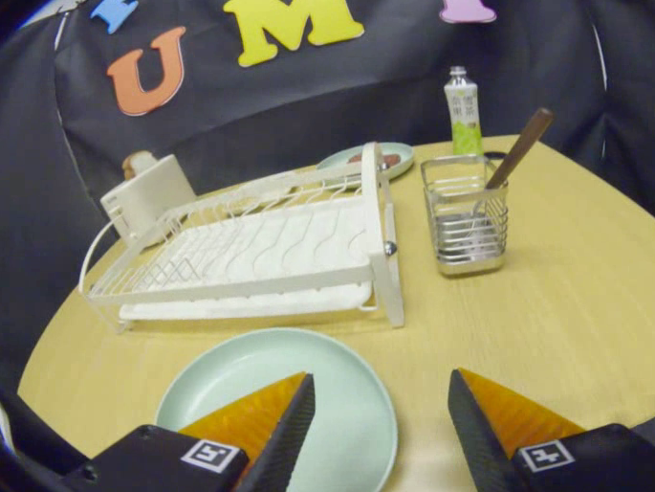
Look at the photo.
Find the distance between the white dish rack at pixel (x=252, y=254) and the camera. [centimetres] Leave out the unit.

41.7

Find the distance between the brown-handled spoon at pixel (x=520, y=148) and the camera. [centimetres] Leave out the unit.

19.6

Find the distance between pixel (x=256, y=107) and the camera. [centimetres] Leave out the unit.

76.0

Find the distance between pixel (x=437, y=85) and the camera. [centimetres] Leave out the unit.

67.0

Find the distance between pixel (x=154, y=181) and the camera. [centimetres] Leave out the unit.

57.9

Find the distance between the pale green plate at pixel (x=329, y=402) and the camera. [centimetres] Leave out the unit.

19.4

